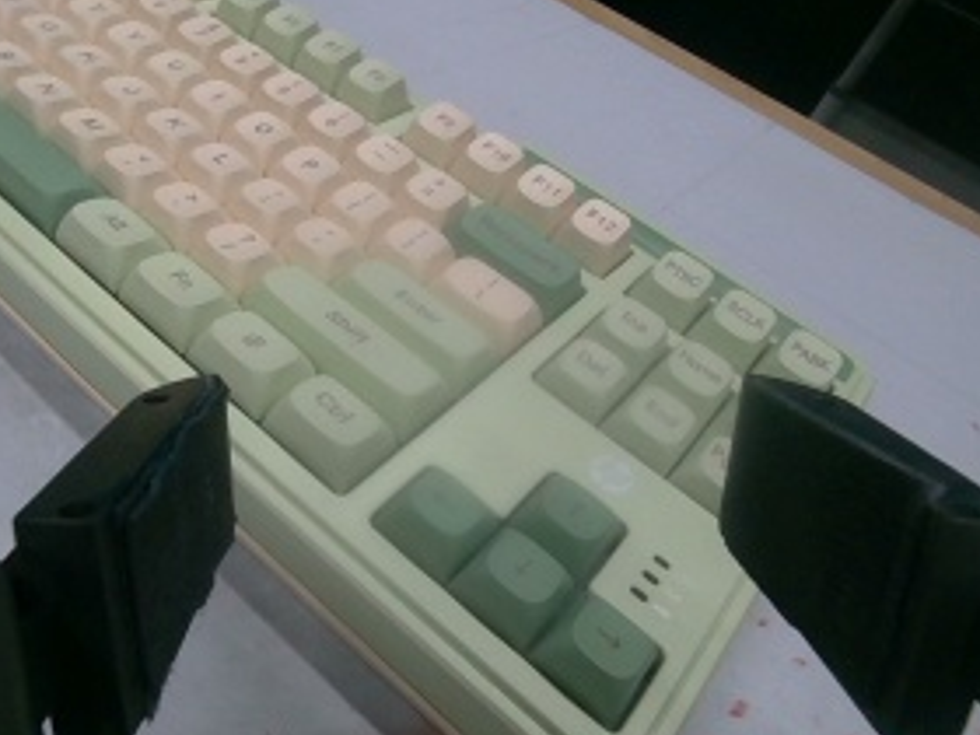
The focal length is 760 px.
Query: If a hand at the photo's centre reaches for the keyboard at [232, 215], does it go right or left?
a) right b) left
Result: b
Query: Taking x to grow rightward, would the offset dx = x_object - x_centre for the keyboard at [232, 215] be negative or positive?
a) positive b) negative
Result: b
